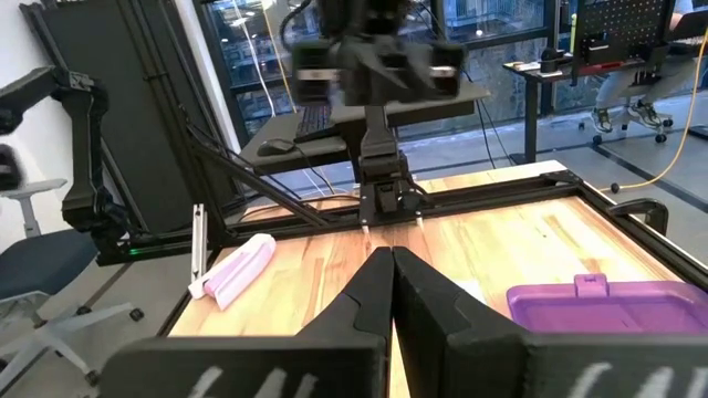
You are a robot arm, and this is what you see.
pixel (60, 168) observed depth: 230.3 cm
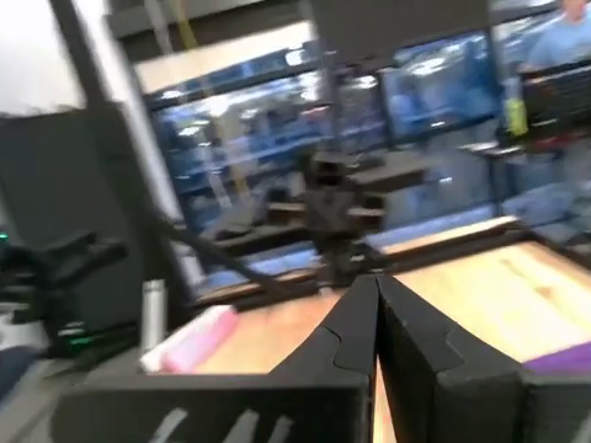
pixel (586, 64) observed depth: 201.6 cm
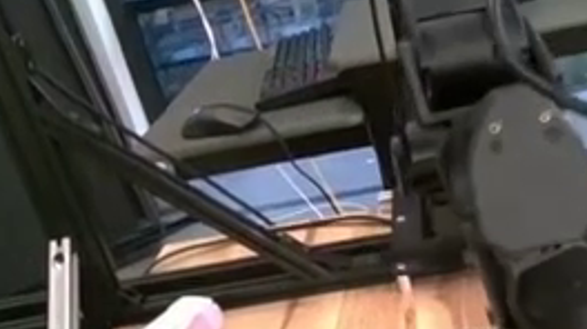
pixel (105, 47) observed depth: 362.0 cm
